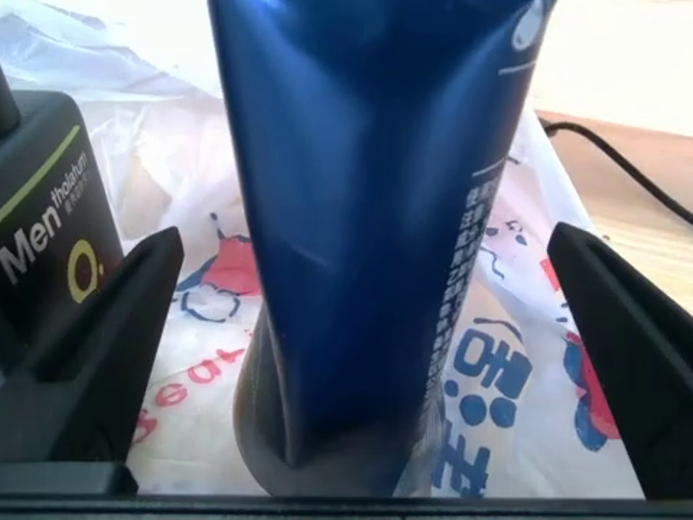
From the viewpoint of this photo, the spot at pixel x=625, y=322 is 9 centimeters away.
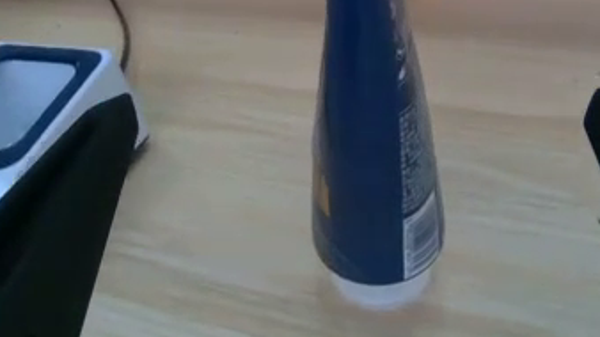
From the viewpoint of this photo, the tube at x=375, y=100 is 16 centimeters away.
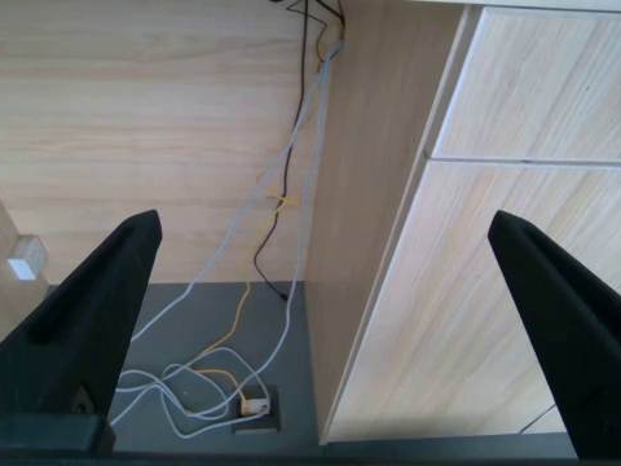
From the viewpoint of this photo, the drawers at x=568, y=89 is 35 centimeters away.
